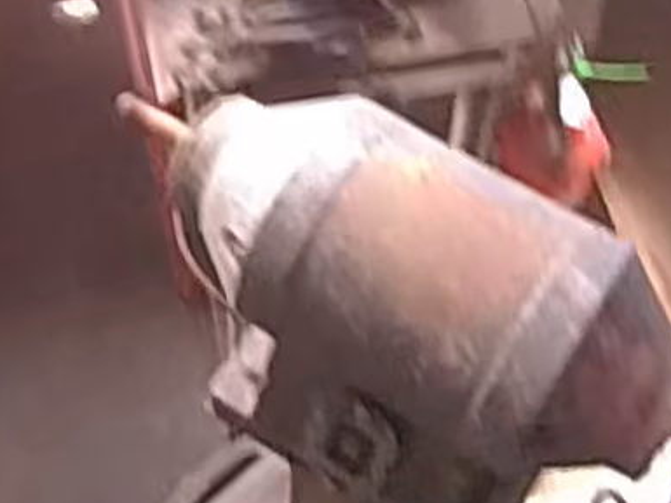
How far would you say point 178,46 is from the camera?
101.3 cm

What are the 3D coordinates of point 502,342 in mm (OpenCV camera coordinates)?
(74, 40, 562)

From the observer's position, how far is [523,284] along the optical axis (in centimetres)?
56.9

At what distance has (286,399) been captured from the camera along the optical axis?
0.686 metres

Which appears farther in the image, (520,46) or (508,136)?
(508,136)

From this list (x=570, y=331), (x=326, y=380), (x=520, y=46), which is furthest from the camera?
(x=520, y=46)

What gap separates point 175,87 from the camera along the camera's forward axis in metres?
0.988

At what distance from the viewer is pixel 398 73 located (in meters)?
1.016

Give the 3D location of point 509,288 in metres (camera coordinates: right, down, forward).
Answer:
(0.078, 0.016, 0.569)

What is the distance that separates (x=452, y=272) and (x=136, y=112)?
0.204 m

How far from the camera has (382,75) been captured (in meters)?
1.012

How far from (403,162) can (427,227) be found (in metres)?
0.036

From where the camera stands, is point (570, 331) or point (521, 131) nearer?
point (570, 331)

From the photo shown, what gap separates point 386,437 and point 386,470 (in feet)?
0.102

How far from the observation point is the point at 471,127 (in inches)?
45.86

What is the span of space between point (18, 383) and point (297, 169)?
1250mm

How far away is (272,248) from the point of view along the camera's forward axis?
0.588 metres

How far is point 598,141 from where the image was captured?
1.571 m

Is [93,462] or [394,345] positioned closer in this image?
[394,345]

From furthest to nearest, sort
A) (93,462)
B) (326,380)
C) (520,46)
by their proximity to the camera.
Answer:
(93,462)
(520,46)
(326,380)

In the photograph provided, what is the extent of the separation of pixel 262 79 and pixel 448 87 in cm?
15.2

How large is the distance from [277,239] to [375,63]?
0.452 meters

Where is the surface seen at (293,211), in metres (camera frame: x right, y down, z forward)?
(-0.019, -0.018, 0.585)
